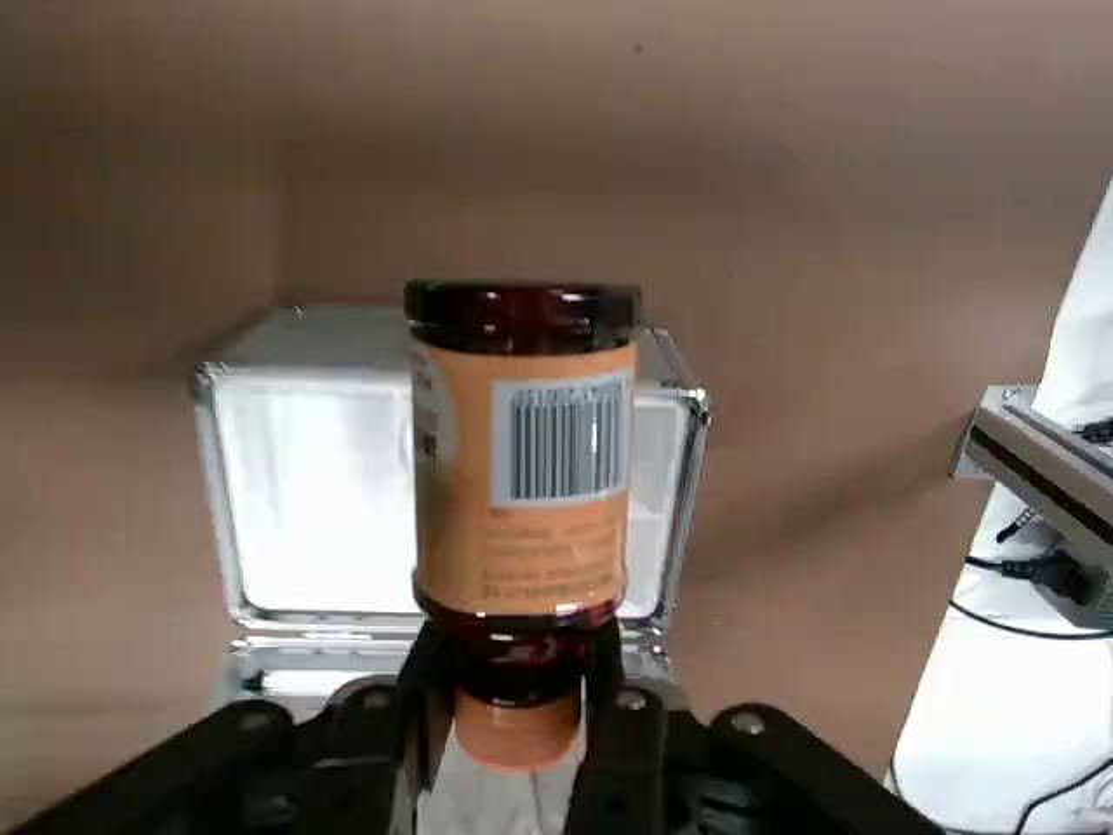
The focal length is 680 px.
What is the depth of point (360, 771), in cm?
8.5
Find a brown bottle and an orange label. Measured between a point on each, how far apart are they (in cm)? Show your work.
Brown bottle: pixel (524, 366), depth ≈ 10.7 cm
Orange label: pixel (519, 435), depth ≈ 11.0 cm
Gap across the image ≈ 1.1 cm
Depth gap = 11.0 − 10.7 = 0.3 cm
Total distance = √(gap across the image² + depth gap²) = √(1.1² + 0.3²) = 1.1 cm
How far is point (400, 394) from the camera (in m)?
0.321
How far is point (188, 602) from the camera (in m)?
0.509
